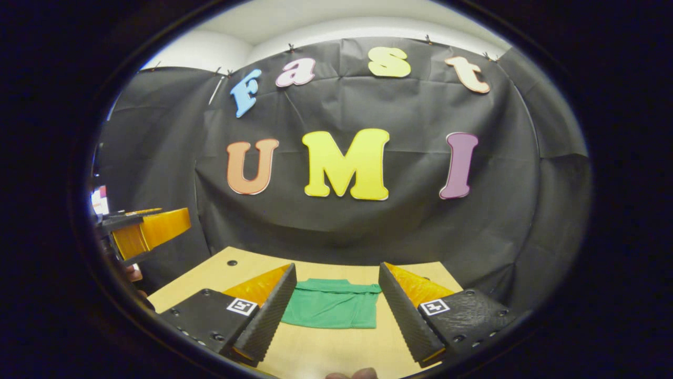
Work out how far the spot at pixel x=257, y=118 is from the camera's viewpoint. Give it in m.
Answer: 0.653m
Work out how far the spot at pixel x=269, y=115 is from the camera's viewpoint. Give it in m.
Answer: 0.644m
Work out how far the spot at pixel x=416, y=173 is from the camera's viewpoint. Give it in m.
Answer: 0.588m
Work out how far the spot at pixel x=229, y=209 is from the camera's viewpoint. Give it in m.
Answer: 0.773m
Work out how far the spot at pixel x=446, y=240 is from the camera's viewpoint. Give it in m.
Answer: 0.625m
